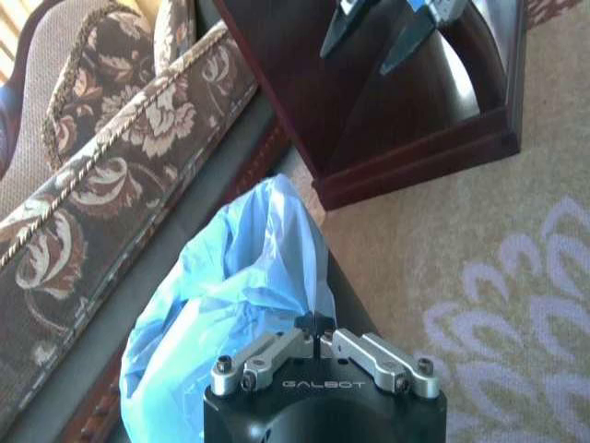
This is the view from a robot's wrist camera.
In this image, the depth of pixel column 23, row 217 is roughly 24.4 inches.
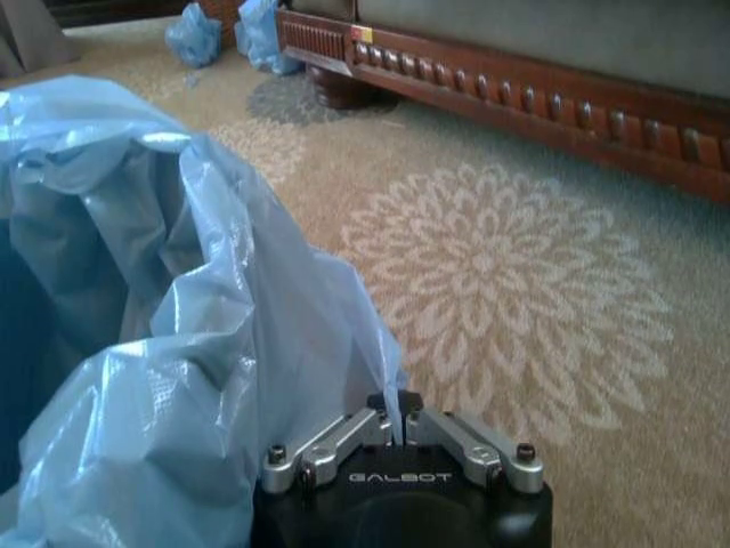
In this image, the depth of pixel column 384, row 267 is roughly 21.3 inches.
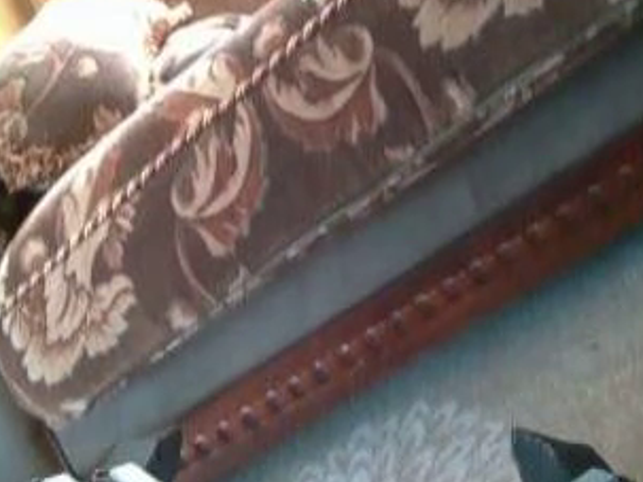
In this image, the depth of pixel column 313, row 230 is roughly 32.6 inches.
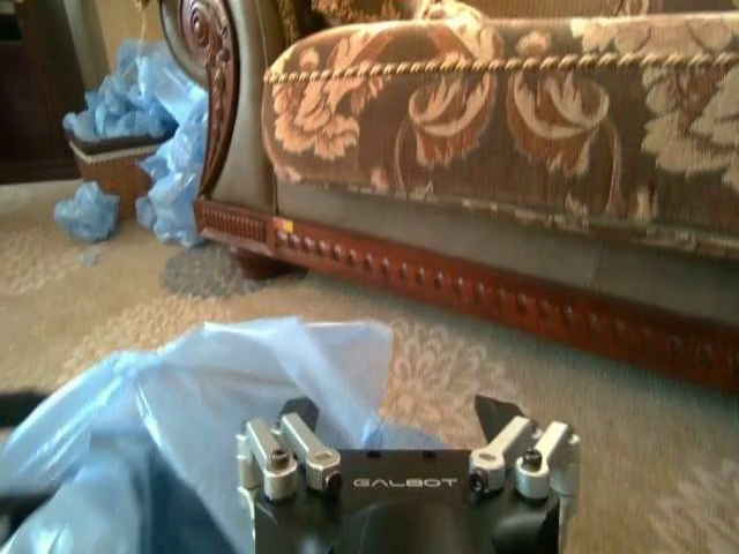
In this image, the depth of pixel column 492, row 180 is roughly 22.7 inches.
